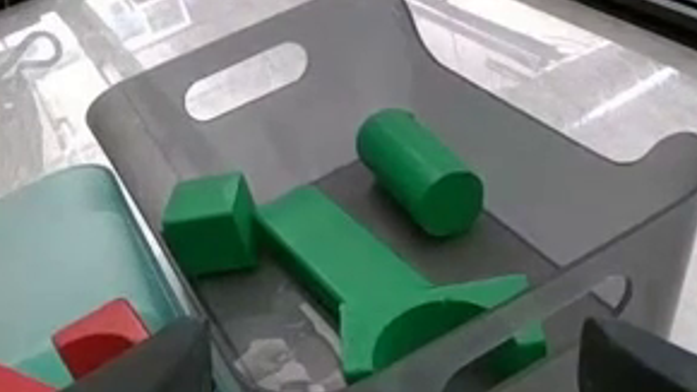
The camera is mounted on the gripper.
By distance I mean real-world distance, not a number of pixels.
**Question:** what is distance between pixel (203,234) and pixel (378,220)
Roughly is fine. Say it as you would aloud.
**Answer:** seven centimetres

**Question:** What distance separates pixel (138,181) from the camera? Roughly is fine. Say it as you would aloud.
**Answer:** thirty-one centimetres

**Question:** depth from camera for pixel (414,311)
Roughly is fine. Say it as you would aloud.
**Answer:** twenty-five centimetres

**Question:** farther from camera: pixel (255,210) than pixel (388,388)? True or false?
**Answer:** true

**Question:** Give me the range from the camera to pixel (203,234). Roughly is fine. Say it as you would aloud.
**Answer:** thirty-one centimetres

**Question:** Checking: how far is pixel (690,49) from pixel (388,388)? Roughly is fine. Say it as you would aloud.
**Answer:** thirty centimetres

